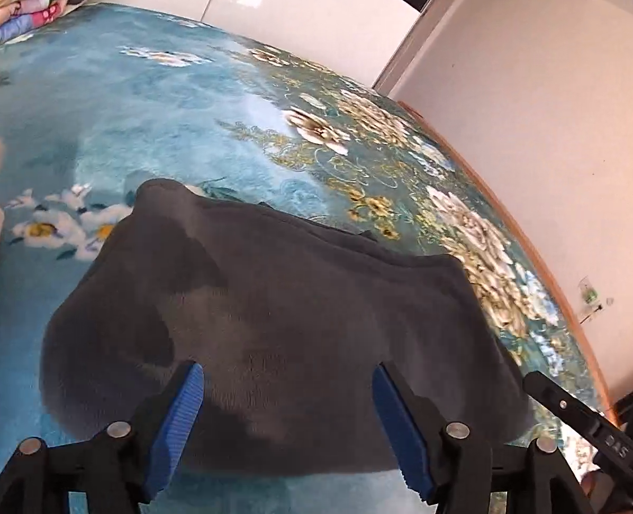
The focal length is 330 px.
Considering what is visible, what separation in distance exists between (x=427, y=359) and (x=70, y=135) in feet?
1.55

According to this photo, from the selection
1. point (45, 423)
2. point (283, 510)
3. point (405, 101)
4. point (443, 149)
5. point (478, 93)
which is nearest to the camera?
point (45, 423)

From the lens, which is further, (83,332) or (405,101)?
(405,101)

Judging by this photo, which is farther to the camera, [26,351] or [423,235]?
[423,235]

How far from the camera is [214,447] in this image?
0.495 ft

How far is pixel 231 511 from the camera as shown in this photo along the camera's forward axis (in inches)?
5.87

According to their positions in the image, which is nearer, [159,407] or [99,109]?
[159,407]

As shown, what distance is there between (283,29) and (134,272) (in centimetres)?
166.1

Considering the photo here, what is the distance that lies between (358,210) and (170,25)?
0.97 meters

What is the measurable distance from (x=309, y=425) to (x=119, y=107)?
0.48 m

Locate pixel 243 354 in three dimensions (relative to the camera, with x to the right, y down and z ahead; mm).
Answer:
(-45, 60, 192)

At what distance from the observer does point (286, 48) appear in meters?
1.44

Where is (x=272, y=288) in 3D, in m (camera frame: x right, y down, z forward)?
(-0.032, 0.023, 0.235)

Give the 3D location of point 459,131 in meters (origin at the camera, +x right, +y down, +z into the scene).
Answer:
(1.254, -1.090, 2.480)

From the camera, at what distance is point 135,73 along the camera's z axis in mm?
474

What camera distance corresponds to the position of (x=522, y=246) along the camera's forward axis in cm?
91.7

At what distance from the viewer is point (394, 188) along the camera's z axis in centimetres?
61.5

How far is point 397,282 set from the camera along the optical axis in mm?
315

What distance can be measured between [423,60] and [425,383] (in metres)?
3.54

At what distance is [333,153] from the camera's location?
0.59 m

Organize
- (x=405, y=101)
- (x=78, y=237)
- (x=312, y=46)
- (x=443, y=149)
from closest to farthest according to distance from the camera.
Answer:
(x=78, y=237), (x=443, y=149), (x=312, y=46), (x=405, y=101)

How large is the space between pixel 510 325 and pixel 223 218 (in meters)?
0.52

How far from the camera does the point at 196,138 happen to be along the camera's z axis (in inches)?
16.24
